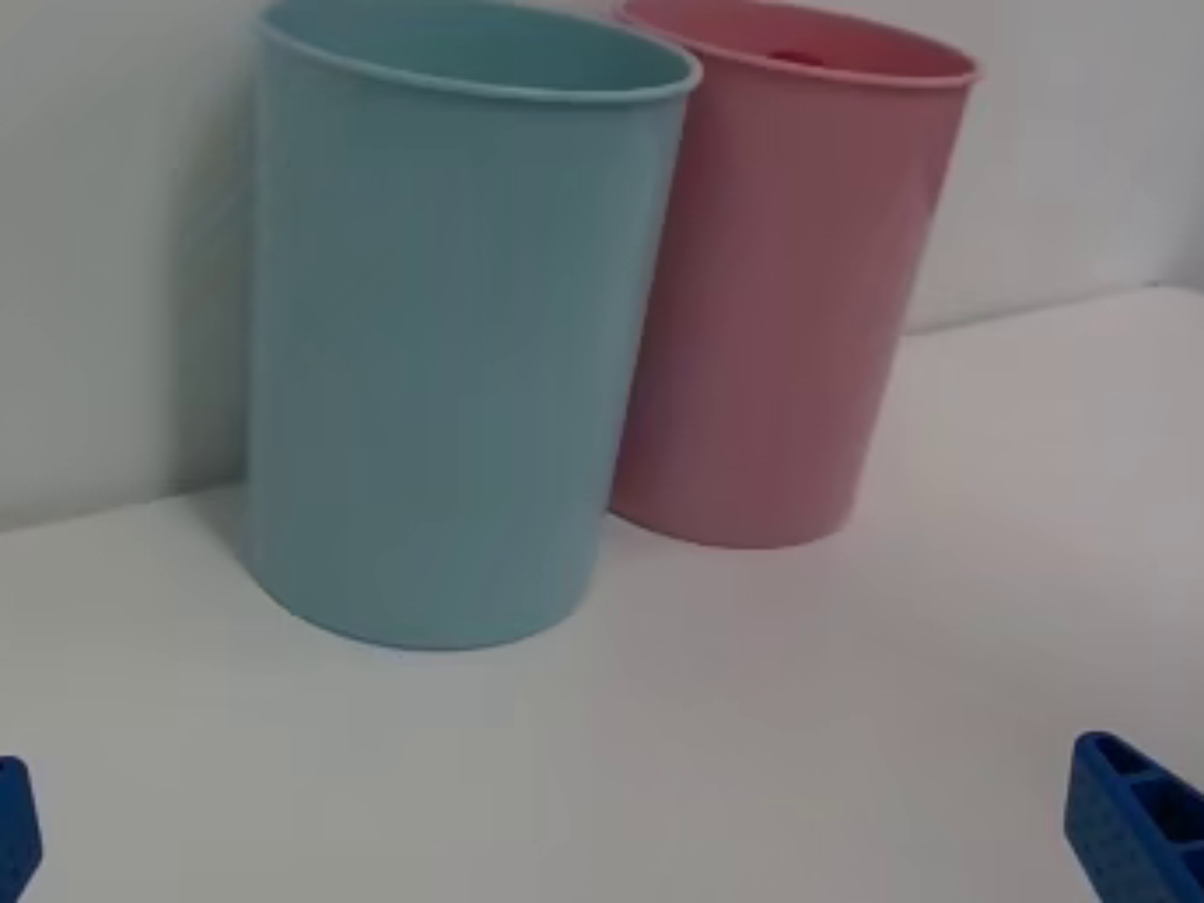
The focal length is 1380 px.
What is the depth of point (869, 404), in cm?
64.0
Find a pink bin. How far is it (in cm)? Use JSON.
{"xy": [806, 187], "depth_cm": 56.2}
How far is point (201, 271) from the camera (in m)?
0.58
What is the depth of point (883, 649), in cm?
58.0
